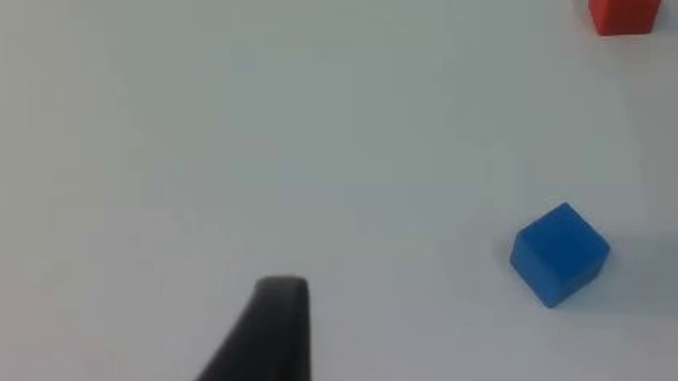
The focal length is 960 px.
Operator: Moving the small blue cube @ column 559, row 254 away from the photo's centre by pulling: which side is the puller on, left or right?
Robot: Right
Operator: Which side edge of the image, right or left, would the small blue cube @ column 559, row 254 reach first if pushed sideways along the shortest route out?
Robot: Right
